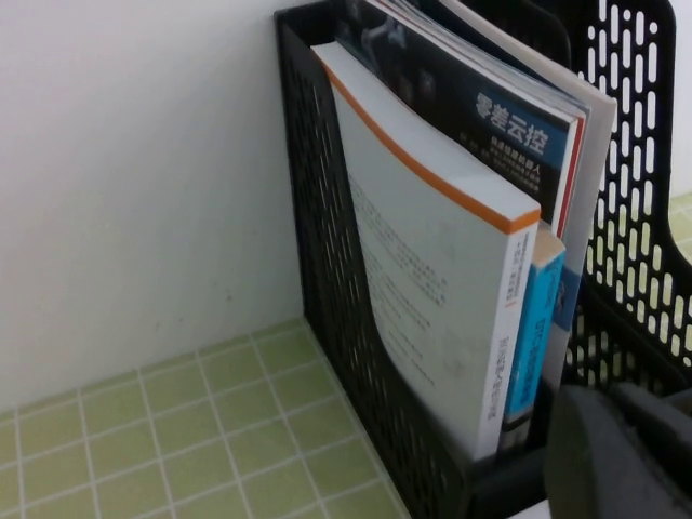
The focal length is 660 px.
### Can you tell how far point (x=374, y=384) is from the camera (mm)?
465

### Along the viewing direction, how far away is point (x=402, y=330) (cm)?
39.4

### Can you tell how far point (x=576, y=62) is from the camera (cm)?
51.0

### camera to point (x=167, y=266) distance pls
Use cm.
50.5

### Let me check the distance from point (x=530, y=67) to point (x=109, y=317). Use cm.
36.3

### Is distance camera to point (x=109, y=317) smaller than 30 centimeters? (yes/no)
no

